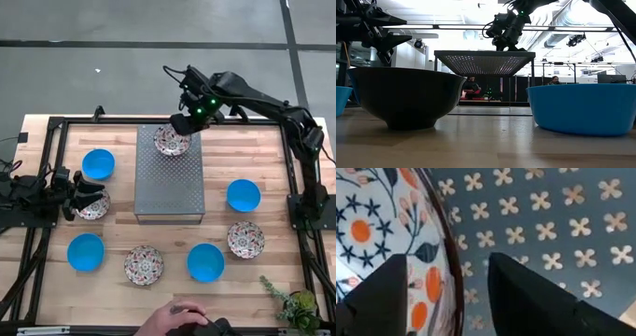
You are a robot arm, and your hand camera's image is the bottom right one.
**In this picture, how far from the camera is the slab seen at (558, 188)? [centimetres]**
It's 13.2cm away.

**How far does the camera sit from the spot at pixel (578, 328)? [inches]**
Roughly 2.7in from the viewpoint.

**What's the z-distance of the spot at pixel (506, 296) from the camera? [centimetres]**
Maybe 9.1cm.

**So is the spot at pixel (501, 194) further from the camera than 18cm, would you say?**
no

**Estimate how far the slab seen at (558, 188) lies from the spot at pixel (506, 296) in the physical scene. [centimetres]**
That's roughly 5.6cm.

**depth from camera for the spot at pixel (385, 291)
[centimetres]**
Looks like 7.7cm.

